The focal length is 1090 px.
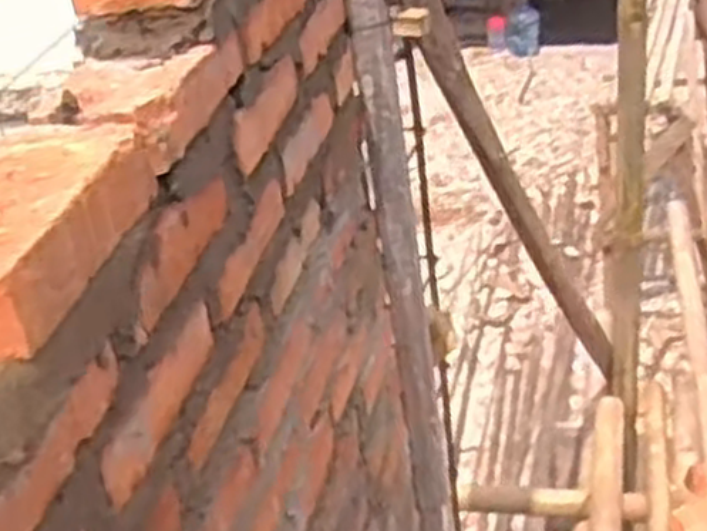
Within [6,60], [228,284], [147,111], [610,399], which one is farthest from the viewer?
[6,60]

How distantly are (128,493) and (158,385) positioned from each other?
6.5cm

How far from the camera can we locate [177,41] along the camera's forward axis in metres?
0.69

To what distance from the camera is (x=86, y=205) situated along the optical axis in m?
0.54

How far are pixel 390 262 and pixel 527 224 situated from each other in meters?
0.35

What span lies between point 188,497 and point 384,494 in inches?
19.57

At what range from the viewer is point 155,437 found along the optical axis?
0.62 m

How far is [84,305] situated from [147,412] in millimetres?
95

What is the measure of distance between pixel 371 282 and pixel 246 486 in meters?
0.37

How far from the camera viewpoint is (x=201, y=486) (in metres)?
0.69

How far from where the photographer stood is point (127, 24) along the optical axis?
2.253ft

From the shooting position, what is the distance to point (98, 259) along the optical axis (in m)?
0.55

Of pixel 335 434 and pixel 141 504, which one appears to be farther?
pixel 335 434

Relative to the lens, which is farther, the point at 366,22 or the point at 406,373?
the point at 406,373

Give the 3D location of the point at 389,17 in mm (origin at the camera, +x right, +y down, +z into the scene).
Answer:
(33, -228, 1004)

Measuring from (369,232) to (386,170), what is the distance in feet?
0.21

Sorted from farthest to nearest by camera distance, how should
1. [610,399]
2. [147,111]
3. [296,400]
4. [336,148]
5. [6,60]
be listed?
[6,60] > [610,399] > [336,148] > [296,400] > [147,111]

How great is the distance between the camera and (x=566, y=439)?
2.29 m

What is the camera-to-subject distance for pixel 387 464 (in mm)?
1155

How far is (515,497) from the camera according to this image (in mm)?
1989

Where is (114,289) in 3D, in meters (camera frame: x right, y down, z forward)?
(-0.120, 0.012, 0.566)

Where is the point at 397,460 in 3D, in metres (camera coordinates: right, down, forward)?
(0.048, 0.212, 1.189)

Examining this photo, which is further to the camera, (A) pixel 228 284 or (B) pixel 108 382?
(A) pixel 228 284
